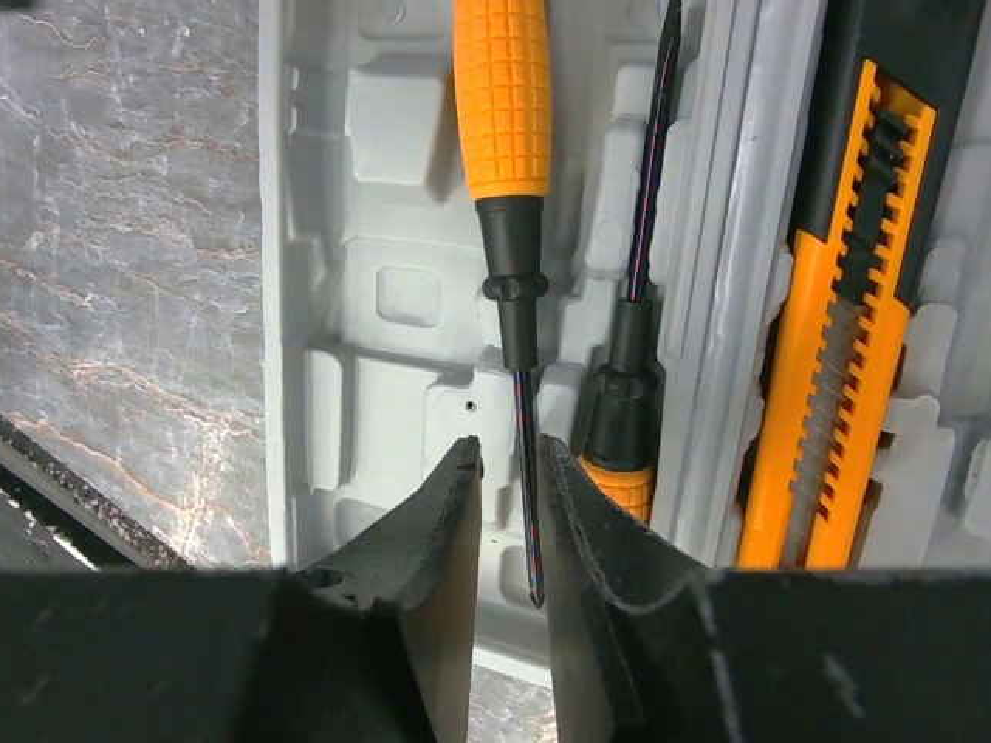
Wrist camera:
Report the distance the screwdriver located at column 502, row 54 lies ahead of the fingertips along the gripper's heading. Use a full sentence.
Along the gripper's pointing direction, the screwdriver located at column 502, row 54 lies ahead of the fingertips by 6.7 centimetres.
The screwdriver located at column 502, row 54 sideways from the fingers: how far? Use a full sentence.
The left/right gap between the gripper fingers and the screwdriver located at column 502, row 54 measures 0.2 centimetres to the left.
